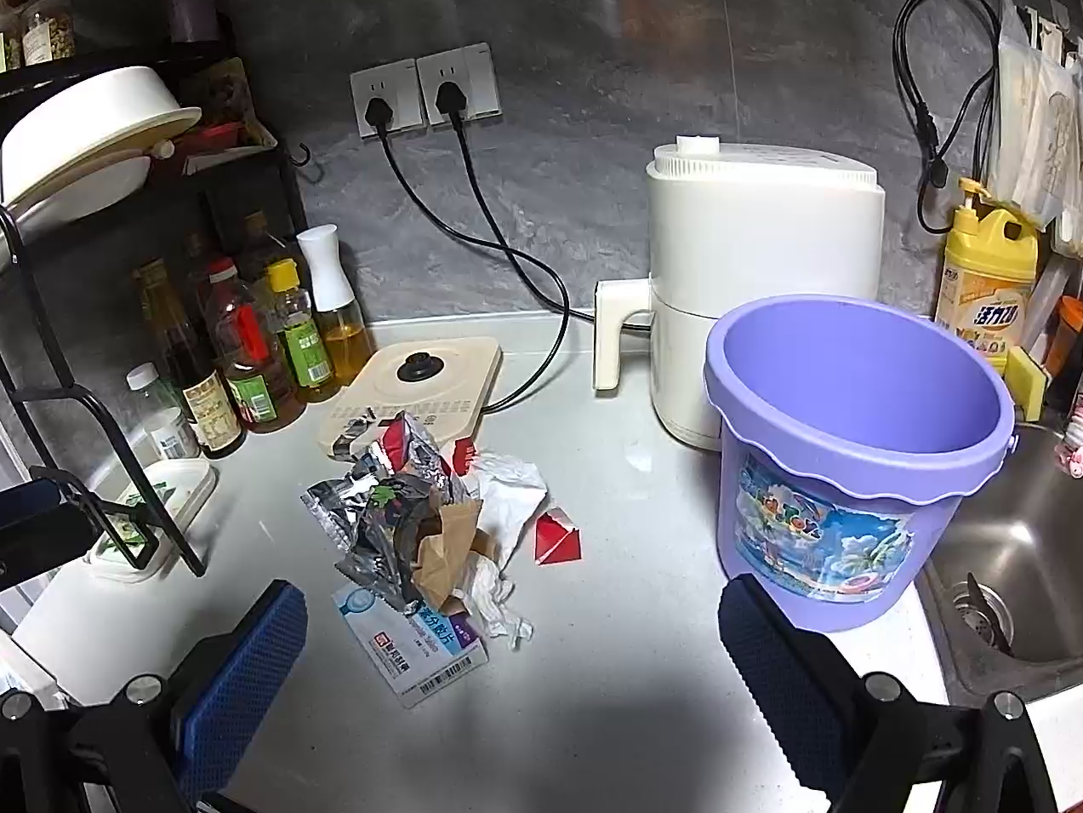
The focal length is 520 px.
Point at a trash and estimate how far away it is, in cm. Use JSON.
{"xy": [555, 532], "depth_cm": 39.8}
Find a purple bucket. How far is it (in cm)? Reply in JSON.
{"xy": [862, 420], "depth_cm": 33.4}
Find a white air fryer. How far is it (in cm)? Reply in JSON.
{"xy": [744, 221], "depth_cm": 32.6}
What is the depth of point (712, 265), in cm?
35.6
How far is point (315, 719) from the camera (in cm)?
29.0
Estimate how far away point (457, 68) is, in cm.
48.2
